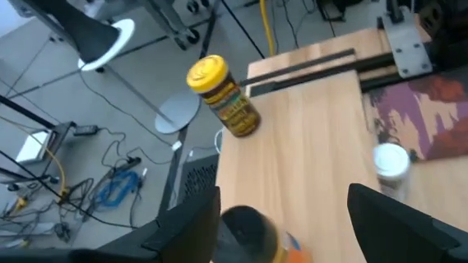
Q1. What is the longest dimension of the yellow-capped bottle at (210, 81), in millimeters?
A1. 112

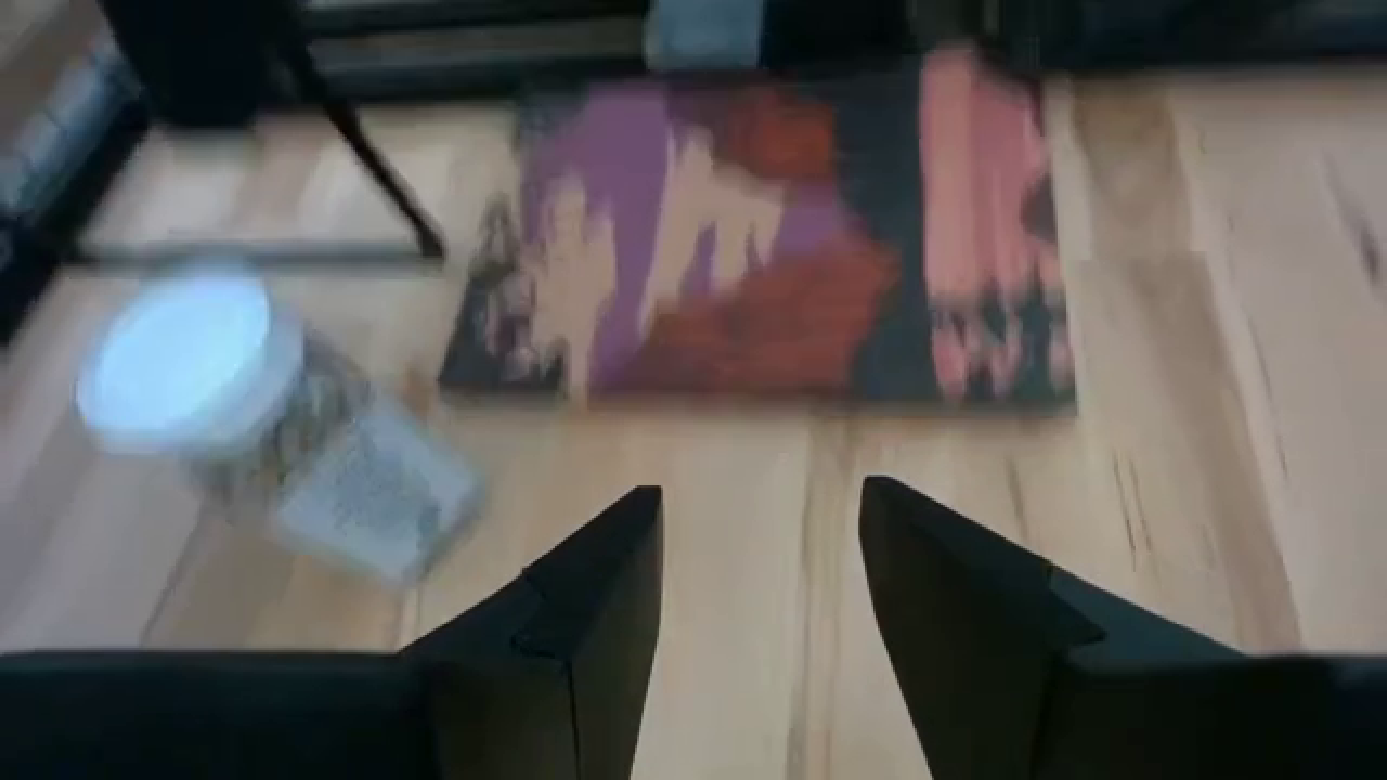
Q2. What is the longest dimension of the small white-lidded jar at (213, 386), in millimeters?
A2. 106

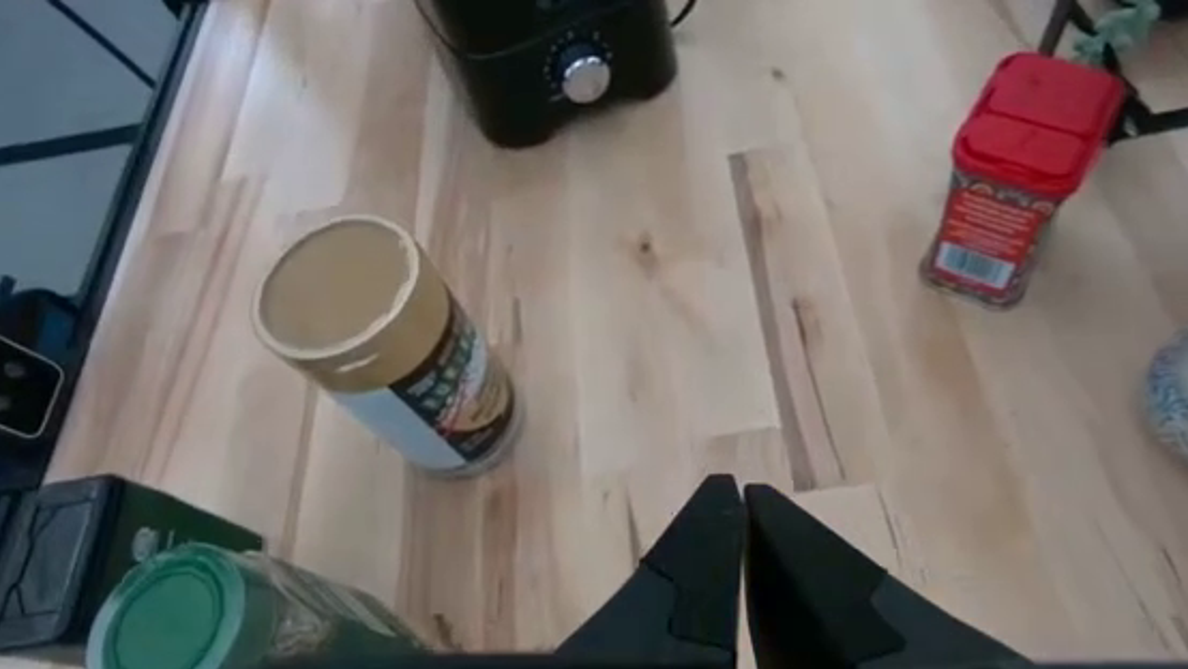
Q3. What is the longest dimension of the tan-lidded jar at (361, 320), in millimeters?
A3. 114

